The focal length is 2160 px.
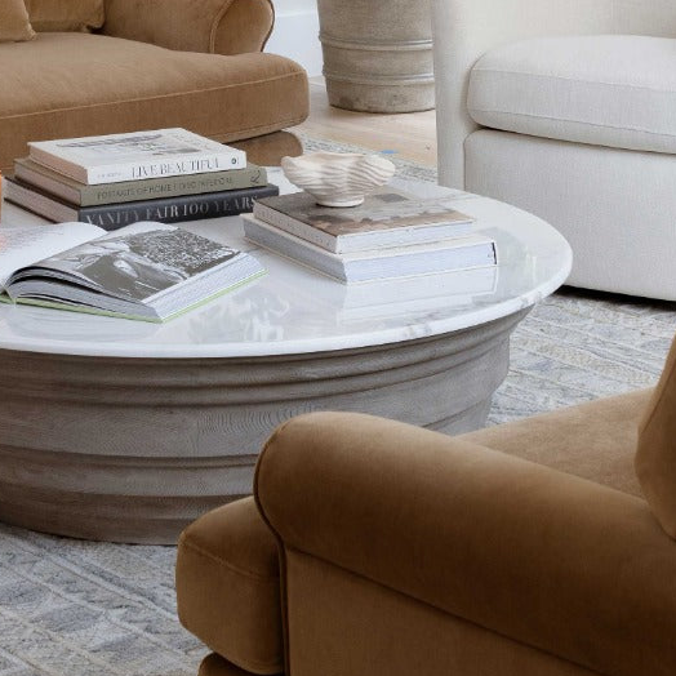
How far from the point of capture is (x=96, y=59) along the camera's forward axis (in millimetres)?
4721

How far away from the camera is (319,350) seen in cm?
291

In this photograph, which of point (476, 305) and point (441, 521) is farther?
point (476, 305)

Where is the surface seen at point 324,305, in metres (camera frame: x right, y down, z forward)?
(-0.02, -0.05, 3.07)

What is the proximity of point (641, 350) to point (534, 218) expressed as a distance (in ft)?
1.85

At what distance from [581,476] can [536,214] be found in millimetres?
2296

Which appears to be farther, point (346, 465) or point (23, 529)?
point (23, 529)

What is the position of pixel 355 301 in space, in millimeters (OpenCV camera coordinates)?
(25, -53, 3090)

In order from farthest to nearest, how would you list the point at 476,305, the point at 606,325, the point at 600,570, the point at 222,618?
the point at 606,325
the point at 476,305
the point at 222,618
the point at 600,570

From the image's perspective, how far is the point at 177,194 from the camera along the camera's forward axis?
351 cm

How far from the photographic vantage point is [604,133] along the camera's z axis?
166 inches

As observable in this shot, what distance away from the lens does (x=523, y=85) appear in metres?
4.31

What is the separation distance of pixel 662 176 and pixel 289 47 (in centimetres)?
267

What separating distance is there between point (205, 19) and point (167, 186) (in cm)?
154

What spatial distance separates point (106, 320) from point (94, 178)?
52 centimetres

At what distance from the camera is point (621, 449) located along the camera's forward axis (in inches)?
87.6

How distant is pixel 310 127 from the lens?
600 centimetres

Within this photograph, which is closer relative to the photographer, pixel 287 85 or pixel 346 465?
pixel 346 465

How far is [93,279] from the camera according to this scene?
10.0ft

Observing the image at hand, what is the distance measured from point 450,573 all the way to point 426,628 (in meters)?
0.09

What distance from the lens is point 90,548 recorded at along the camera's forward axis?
317 centimetres

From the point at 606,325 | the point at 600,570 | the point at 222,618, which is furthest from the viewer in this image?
the point at 606,325

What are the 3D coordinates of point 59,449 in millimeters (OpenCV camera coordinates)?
(-391, 157, 3056)
